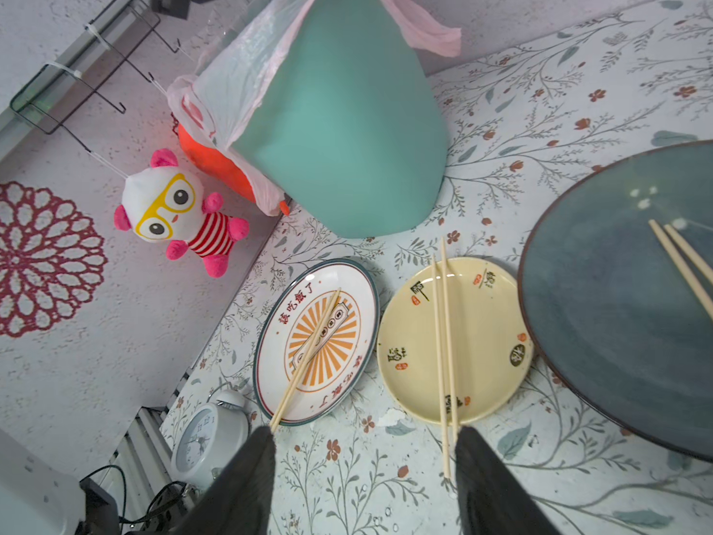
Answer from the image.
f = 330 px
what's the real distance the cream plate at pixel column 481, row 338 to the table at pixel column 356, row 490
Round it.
Around 0.17 m, point to point.

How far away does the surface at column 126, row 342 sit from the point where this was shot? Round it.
Somewhere near 0.59 m.

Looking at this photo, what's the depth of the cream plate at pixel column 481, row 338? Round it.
The cream plate at pixel column 481, row 338 sits about 0.30 m away.

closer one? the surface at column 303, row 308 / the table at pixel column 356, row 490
That's the table at pixel column 356, row 490.

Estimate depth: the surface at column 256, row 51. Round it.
That's 0.25 m.

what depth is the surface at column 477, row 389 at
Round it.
Around 0.28 m.

